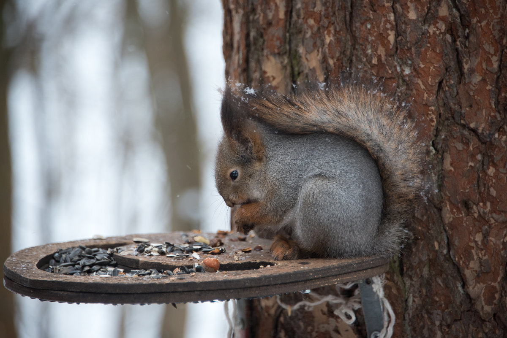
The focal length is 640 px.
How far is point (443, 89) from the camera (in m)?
0.639
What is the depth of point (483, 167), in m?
0.636
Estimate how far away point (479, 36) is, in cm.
63.4
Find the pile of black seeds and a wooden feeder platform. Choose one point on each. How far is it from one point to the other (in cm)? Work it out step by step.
Pile of black seeds: at (104, 265), depth ≈ 61.6 cm
Wooden feeder platform: at (180, 290), depth ≈ 49.4 cm
Offset across the image ≈ 8.7 cm
Depth offset = 61.6 − 49.4 = 12.2 cm
Total distance = √(offset across the image² + depth offset²) = √(8.7² + 12.2²) = 15.0 cm
